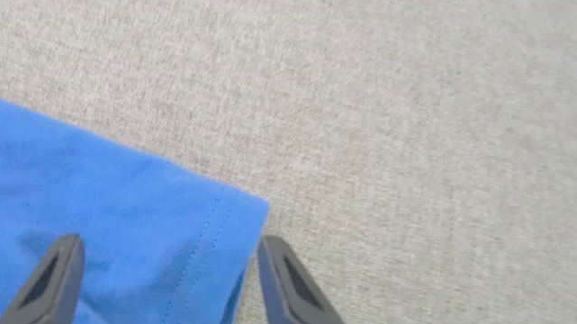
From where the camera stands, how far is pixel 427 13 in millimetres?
259

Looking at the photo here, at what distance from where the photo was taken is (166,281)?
14.3cm

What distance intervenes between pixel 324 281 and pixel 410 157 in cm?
7.2

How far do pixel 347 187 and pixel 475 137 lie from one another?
0.075 metres

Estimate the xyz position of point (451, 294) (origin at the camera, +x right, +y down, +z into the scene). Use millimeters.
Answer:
(64, 54, 198)

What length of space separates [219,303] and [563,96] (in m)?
0.221

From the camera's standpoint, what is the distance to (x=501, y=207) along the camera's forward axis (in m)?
0.224

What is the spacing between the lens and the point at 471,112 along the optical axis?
240 mm

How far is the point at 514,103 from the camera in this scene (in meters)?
0.254

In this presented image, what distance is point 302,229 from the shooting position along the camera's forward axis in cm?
18.3

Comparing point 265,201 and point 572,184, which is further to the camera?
point 572,184

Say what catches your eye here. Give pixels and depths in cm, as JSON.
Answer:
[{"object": "hem", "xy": [195, 263], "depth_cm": 14.8}]

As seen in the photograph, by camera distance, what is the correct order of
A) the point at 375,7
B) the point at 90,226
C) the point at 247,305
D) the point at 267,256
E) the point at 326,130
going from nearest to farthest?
the point at 267,256 < the point at 90,226 < the point at 247,305 < the point at 326,130 < the point at 375,7

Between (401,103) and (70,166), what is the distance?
5.99 inches

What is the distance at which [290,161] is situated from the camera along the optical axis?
192 mm

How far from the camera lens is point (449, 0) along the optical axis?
0.888 feet

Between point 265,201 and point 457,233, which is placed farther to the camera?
point 457,233

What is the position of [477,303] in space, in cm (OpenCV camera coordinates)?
(7.5, 5.8, 20.1)
